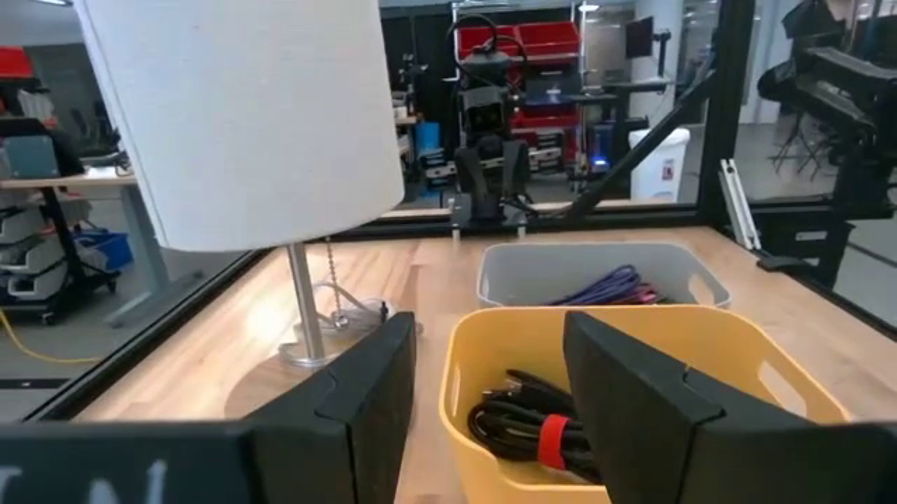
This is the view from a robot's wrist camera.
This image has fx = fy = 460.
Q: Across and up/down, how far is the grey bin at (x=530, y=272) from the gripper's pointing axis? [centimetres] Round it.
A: The sideways and vertical offset from the gripper's axis to the grey bin at (x=530, y=272) is 7cm to the right and 13cm down.
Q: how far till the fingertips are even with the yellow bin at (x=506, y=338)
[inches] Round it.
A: It's 8in.
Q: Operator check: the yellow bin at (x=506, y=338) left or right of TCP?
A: Right, as far as I can tell.
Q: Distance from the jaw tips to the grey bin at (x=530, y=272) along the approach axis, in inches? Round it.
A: About 14in.
